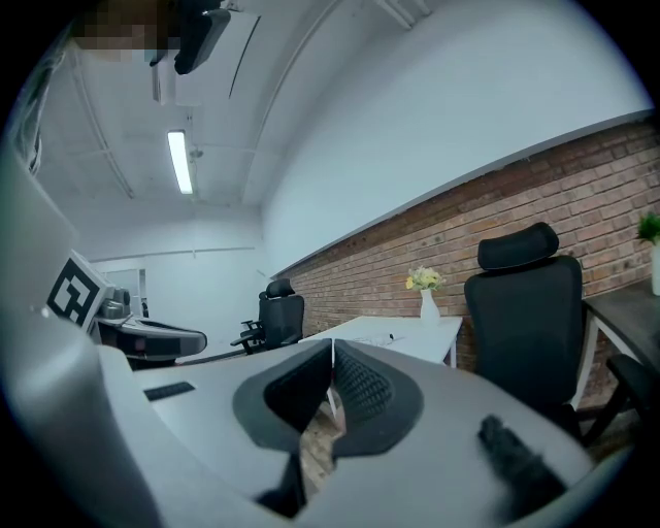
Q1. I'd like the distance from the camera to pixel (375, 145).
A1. 86.5 centimetres

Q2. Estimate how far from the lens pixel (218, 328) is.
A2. 247.6 centimetres

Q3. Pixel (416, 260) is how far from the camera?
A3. 89.9 centimetres

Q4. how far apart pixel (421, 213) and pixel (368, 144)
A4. 59.9 centimetres

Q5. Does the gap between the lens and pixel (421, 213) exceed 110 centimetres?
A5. No

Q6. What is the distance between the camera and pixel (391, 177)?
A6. 82.8 centimetres

